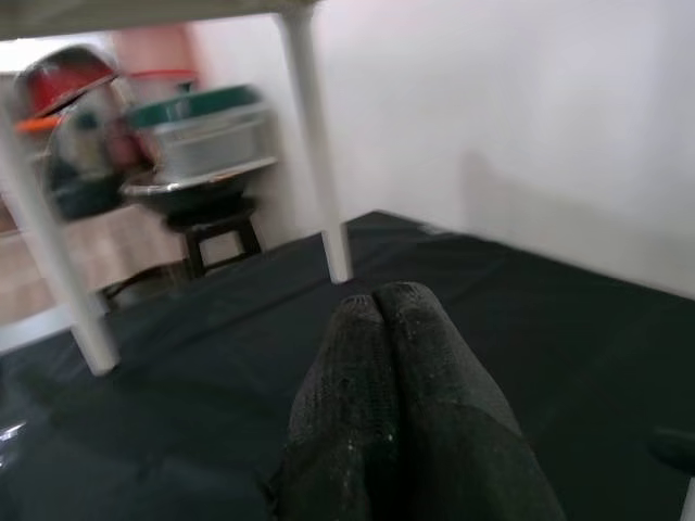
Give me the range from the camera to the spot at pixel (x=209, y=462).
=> Roughly 0.402 metres from the viewpoint.
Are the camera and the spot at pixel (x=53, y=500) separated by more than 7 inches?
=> Yep.
